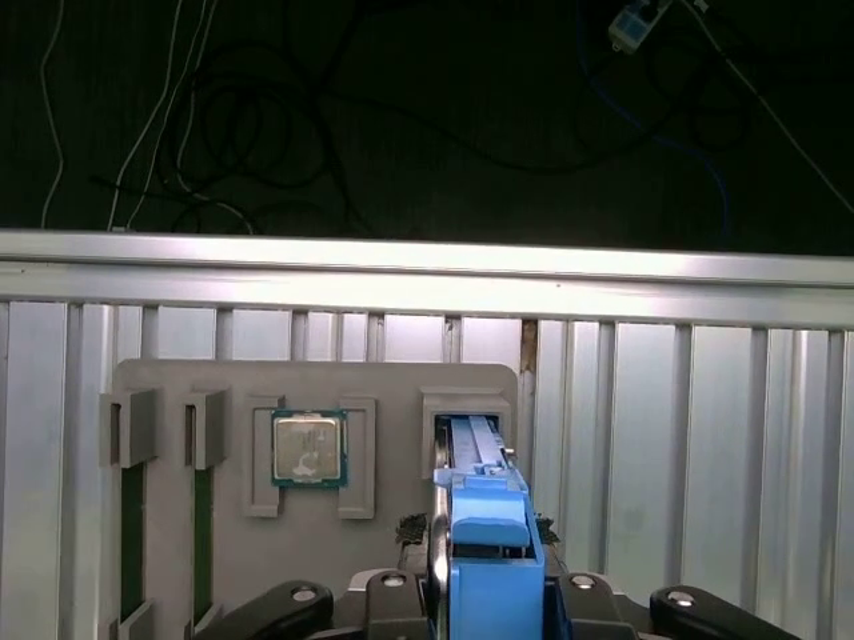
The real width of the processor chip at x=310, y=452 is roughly 35 millimeters.
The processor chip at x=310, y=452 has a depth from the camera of 254 millimeters.
